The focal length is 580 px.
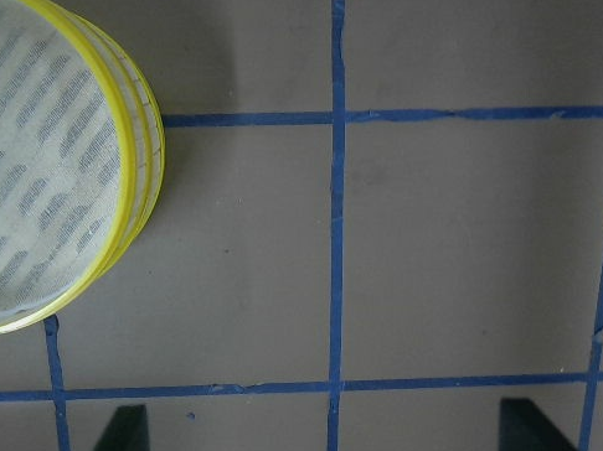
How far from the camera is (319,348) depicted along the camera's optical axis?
51.5 cm

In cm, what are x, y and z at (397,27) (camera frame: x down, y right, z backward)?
(-15.4, 7.5, -44.7)

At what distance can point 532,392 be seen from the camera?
0.542 metres

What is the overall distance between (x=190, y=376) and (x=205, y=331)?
0.147ft

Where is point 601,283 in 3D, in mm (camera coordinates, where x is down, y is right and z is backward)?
(50, 262, -518)

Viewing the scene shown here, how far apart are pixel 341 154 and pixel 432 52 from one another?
0.106 meters

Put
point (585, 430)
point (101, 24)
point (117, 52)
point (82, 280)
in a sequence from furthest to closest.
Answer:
point (585, 430) > point (101, 24) > point (117, 52) > point (82, 280)

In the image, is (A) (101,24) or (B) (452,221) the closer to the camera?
(A) (101,24)

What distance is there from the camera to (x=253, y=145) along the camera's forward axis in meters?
0.463

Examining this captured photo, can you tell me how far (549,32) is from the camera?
456 millimetres

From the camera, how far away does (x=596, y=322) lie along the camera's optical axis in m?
0.528

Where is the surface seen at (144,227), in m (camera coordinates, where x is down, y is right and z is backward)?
(0.002, -0.130, -0.473)

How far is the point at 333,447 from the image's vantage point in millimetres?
542

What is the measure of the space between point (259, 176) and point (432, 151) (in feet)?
0.466

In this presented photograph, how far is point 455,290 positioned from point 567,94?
185mm

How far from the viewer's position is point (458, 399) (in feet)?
1.766

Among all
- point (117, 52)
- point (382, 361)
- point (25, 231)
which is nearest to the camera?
point (25, 231)

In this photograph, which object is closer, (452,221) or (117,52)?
(117,52)

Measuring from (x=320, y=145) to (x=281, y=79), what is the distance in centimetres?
6.1

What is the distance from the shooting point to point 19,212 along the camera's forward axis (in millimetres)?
372

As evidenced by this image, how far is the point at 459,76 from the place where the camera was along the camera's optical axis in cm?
45.9

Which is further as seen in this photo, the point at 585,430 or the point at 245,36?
the point at 585,430

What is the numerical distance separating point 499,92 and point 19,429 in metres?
0.506
